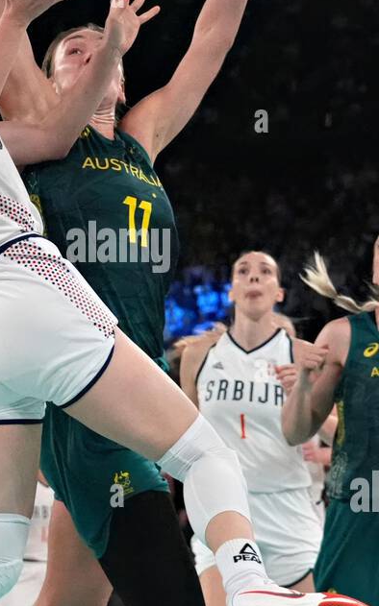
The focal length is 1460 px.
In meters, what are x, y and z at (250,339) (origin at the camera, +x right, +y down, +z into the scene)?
(0.29, 0.18, 7.04)

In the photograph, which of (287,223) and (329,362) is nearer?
(329,362)

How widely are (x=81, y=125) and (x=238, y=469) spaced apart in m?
1.11

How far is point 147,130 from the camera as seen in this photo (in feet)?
15.6

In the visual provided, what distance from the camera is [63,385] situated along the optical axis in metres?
3.78

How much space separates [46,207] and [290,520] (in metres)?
2.96

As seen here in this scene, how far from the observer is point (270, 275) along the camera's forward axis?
694cm

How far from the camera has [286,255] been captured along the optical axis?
15.9m

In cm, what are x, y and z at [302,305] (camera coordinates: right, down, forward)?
(120, 3, 1555)

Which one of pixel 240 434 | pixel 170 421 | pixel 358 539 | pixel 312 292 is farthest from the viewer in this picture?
pixel 312 292

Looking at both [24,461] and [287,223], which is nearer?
[24,461]

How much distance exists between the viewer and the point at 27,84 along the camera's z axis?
4449 millimetres

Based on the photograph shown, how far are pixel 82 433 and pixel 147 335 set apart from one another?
0.43 metres

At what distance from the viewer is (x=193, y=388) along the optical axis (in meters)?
7.00

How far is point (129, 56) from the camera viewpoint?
17.7 meters

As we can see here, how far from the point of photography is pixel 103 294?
14.4 feet

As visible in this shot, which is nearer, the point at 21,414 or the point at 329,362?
the point at 21,414

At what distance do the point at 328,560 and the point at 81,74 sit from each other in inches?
79.6

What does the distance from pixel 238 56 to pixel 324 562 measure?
1259 centimetres

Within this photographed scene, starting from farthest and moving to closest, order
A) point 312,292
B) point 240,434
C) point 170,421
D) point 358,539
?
point 312,292, point 240,434, point 358,539, point 170,421

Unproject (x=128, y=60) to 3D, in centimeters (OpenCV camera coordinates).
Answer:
(-73, -290, 1740)

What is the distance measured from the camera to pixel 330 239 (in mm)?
16309

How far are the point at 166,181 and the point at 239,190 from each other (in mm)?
889
